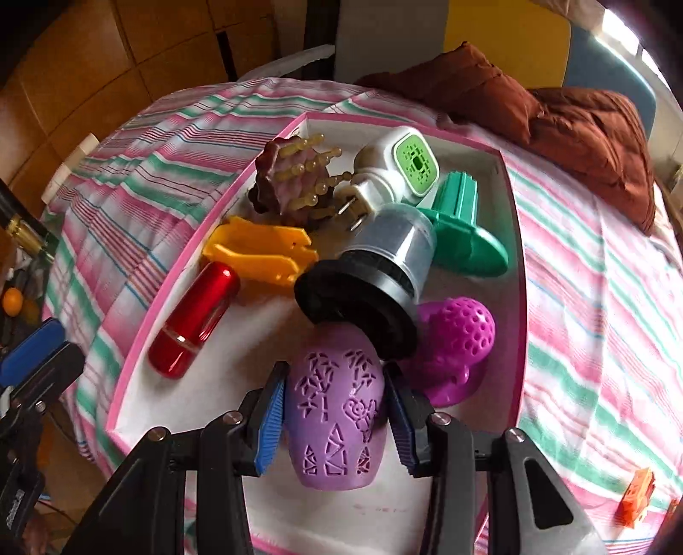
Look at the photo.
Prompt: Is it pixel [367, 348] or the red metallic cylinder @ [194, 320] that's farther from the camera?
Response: the red metallic cylinder @ [194, 320]

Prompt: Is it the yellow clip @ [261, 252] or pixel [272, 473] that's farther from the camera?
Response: the yellow clip @ [261, 252]

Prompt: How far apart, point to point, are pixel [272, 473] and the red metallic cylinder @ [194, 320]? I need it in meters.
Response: roughly 0.089 m

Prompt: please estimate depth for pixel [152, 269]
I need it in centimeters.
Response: roughly 16.6 cm

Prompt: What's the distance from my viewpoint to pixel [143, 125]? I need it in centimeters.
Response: roughly 38.0 cm

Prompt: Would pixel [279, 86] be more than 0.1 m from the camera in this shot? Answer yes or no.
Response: yes

